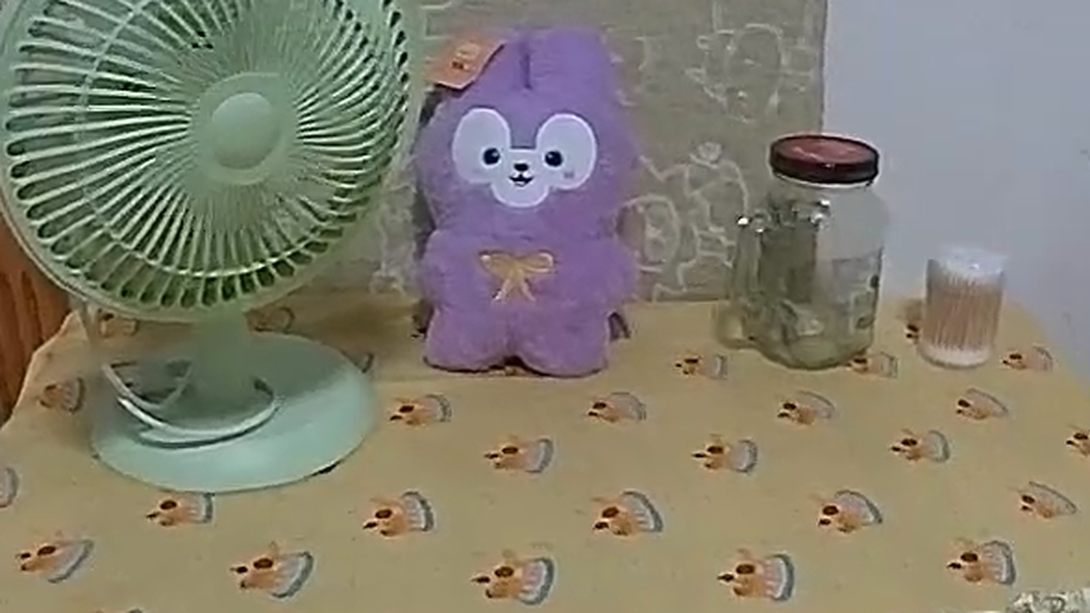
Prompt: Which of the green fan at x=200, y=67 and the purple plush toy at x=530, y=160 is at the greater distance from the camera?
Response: purple plush toy

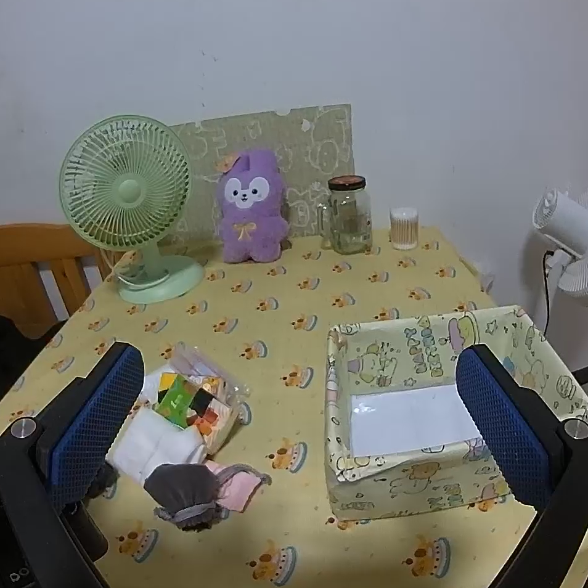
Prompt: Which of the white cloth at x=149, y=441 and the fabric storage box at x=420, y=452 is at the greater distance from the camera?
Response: white cloth

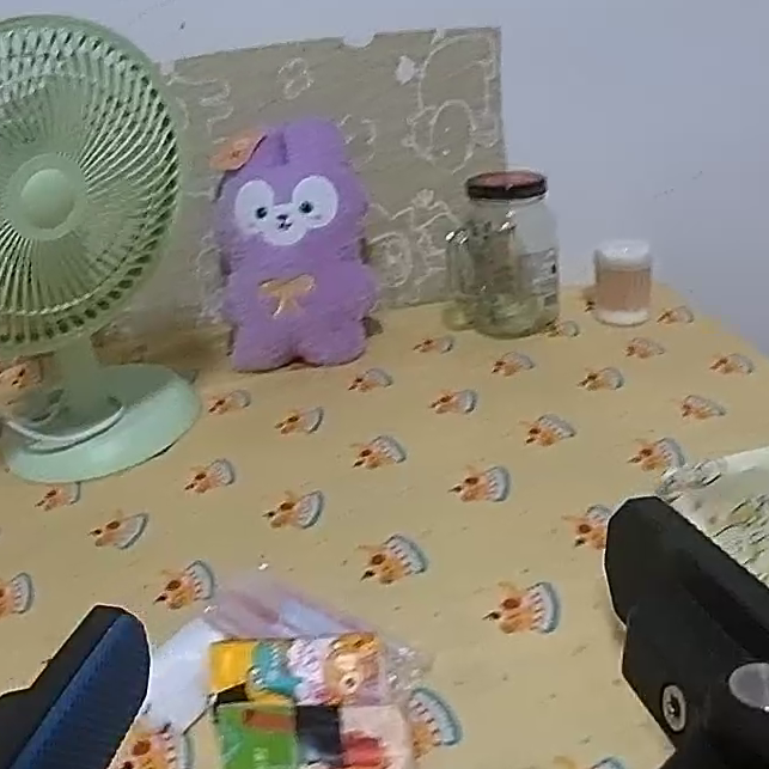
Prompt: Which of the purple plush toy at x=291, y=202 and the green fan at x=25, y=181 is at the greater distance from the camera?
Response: purple plush toy

